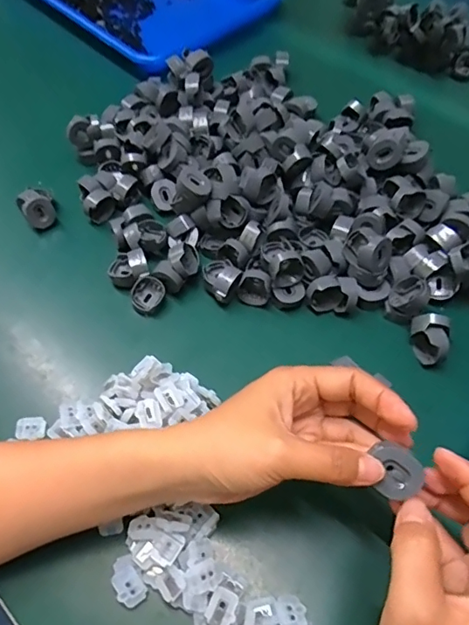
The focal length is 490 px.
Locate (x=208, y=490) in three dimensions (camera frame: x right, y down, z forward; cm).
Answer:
(-1.5, 9.8, 26.3)

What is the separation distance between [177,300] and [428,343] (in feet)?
0.64

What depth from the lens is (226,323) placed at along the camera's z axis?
40.9 centimetres

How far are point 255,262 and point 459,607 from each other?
11.06 inches

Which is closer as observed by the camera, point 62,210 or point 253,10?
point 62,210

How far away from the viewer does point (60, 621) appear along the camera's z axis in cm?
28.3

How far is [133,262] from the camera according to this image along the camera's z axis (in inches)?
16.01

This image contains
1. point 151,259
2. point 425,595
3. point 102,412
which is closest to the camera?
point 425,595

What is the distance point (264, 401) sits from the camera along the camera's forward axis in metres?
0.27

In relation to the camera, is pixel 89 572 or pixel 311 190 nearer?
pixel 89 572

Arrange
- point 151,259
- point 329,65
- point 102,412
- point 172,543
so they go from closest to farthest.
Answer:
point 172,543
point 102,412
point 151,259
point 329,65

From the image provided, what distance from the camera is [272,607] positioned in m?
0.28

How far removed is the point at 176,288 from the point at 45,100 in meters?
0.39

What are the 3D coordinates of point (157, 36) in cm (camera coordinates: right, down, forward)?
(-9.5, -33.0, 61.9)

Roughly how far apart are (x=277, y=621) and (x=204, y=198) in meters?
0.32

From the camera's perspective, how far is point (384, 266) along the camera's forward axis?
401 mm

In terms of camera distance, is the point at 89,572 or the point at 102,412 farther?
the point at 102,412

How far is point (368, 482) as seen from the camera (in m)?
0.25

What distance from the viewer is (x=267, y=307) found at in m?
0.41

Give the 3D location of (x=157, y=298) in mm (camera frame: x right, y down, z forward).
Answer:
(-65, -11, 411)

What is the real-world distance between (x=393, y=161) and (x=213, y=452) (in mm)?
326

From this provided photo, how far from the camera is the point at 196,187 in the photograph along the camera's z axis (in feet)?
1.36

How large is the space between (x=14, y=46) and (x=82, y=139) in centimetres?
29.9
